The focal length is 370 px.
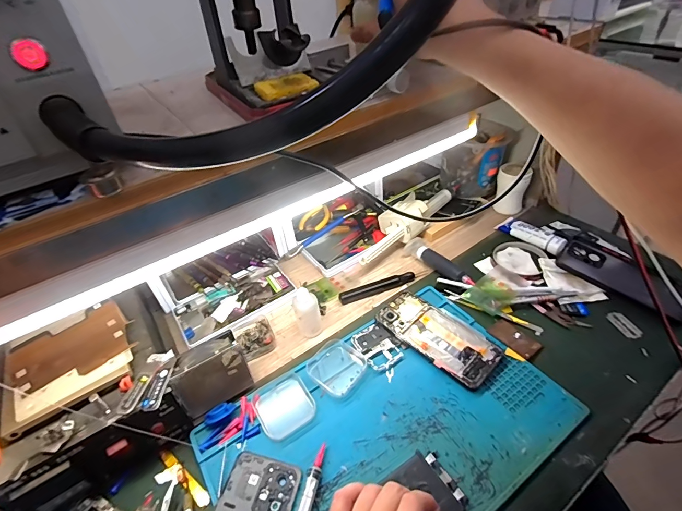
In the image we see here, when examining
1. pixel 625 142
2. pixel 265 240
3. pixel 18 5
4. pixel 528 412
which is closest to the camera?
pixel 18 5

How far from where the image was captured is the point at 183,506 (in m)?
0.369

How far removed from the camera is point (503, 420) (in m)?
0.406

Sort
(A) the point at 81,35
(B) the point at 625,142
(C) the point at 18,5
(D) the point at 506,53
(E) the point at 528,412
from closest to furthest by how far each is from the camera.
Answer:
(C) the point at 18,5, (B) the point at 625,142, (D) the point at 506,53, (E) the point at 528,412, (A) the point at 81,35

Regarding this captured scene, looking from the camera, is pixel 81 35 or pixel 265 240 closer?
pixel 265 240

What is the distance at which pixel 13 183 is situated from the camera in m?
0.242

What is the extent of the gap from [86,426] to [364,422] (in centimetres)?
27.8

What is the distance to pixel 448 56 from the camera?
31.6cm

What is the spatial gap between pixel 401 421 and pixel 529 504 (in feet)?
0.449

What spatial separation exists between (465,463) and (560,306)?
27.1 cm

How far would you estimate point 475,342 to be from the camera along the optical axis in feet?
1.547

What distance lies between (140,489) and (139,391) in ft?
0.351

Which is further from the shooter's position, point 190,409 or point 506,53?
point 190,409

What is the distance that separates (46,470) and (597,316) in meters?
0.650

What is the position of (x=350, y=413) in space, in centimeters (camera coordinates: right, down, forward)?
(1.1, 18.3, 42.6)

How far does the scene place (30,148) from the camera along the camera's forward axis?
236 mm

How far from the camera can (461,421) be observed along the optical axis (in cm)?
40.8

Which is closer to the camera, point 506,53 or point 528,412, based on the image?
point 506,53

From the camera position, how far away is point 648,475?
0.985 metres

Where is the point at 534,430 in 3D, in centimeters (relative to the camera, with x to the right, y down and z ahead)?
(20.7, 18.7, 39.3)

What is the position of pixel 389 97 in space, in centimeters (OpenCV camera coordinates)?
(4.8, -15.5, 36.2)

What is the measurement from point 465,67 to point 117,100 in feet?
1.268

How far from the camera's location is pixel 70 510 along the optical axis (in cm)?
36.9
